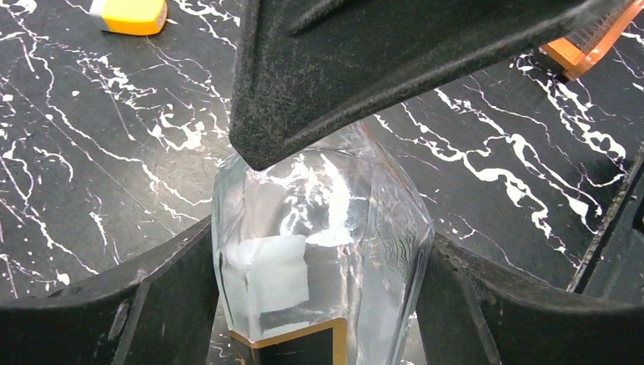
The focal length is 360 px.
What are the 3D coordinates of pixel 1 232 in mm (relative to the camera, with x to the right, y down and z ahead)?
(-228, 36, 253)

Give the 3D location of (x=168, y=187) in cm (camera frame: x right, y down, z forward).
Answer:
(-11.9, 0.4, 27.8)

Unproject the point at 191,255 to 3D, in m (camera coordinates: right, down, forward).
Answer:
(-0.039, 0.021, 0.106)

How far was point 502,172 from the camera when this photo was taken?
0.322 meters

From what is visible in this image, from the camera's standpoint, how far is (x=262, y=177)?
0.336 feet

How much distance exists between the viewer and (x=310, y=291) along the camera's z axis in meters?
0.101

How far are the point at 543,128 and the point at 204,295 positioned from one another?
34.8cm

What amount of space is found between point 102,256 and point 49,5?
22.9 cm

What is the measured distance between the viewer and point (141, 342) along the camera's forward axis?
7.7 cm

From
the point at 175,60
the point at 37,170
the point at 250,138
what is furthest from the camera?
the point at 175,60

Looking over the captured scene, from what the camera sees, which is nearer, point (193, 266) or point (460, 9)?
point (460, 9)

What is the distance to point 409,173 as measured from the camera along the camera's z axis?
309 millimetres

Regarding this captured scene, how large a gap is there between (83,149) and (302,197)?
0.836 feet

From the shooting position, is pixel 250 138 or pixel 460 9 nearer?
pixel 460 9

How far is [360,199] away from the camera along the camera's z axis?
10.2 centimetres

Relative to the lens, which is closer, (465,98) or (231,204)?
(231,204)

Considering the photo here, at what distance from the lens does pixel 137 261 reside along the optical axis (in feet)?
0.321

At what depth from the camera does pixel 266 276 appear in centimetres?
9.7

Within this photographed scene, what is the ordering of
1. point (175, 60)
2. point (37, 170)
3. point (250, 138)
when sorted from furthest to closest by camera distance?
1. point (175, 60)
2. point (37, 170)
3. point (250, 138)

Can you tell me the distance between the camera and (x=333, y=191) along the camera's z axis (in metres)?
0.102

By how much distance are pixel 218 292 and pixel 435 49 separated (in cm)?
10.8

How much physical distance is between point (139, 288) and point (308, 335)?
0.051 metres

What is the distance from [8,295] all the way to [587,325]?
1.051 feet
